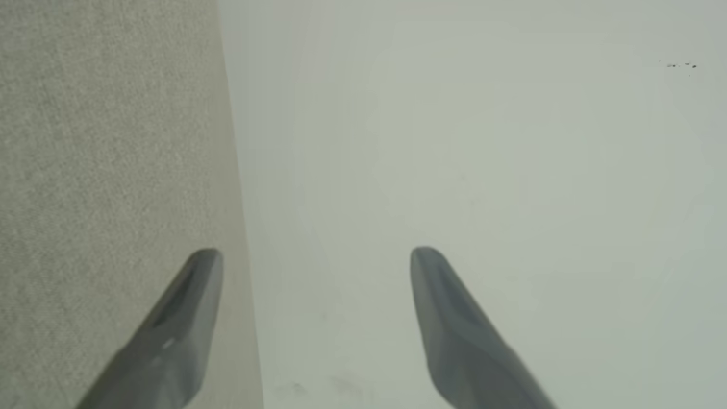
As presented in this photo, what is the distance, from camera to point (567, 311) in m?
0.787

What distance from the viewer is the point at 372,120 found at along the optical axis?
0.639 metres

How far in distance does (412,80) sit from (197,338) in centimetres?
56.7

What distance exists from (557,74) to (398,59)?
0.644 ft

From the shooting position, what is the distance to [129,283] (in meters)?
0.214

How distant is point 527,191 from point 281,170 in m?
0.352

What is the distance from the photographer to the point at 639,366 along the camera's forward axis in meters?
0.843

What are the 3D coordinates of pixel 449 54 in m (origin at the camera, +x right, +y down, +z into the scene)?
(0.105, -0.185, 0.595)

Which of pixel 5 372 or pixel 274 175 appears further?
pixel 274 175

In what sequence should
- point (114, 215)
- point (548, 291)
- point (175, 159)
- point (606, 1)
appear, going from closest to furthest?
1. point (114, 215)
2. point (175, 159)
3. point (606, 1)
4. point (548, 291)

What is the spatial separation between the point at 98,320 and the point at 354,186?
51.5cm

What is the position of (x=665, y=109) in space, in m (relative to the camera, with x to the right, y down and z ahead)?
(0.383, -0.120, 0.620)

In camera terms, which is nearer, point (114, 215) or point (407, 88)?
point (114, 215)

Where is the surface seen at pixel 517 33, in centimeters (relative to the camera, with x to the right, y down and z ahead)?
(18.3, -20.4, 58.0)

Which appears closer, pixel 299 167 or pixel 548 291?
pixel 299 167

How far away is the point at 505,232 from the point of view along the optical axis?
0.718 meters

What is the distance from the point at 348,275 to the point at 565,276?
13.46 inches

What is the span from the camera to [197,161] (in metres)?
0.288

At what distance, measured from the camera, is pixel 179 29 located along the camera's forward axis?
26.2 cm

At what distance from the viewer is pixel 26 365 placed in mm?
151

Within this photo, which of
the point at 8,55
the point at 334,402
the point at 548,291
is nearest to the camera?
the point at 8,55

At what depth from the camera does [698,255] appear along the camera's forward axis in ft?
2.388

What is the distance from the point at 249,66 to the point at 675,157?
1.897 feet
